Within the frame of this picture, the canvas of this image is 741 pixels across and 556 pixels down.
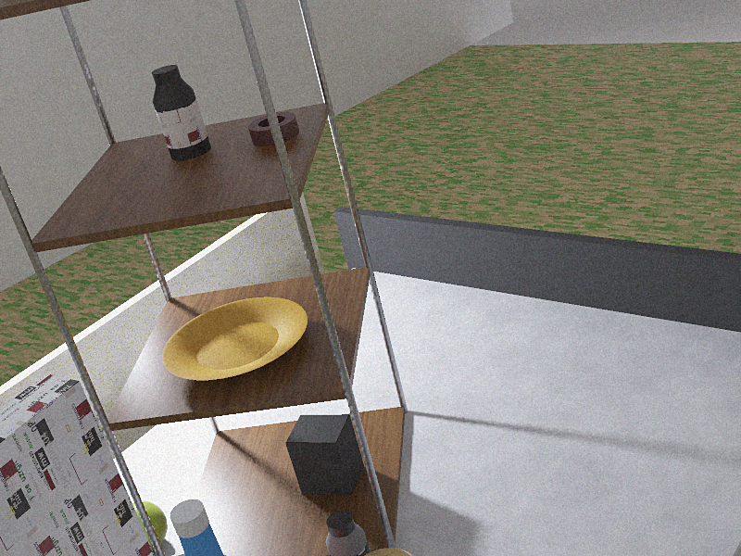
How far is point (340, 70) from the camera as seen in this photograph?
5211 mm

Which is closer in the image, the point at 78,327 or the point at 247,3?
the point at 78,327

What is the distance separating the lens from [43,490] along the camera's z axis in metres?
1.063

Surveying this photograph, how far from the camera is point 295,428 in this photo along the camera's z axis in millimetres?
1282

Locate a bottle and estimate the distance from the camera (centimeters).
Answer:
[345,536], 111.0 centimeters

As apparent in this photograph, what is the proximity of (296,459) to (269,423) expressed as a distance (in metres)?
0.218

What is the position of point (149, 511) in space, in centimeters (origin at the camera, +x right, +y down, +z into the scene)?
(-28.2, 29.7, 126.5)

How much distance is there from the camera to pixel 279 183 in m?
1.009

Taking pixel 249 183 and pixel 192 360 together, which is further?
pixel 192 360

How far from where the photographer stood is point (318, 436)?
1.256 m

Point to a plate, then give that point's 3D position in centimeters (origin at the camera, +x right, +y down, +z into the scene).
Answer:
[234, 338], at (-16.7, 7.4, 121.8)

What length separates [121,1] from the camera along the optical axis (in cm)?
428.8

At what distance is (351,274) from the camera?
4.291ft

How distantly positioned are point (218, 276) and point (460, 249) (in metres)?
0.426

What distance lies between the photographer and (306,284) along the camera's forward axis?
51.70 inches

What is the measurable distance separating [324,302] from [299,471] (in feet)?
1.146

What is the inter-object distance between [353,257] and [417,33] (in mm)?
3932

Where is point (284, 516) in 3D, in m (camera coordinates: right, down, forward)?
(-0.110, 0.305, 1.270)
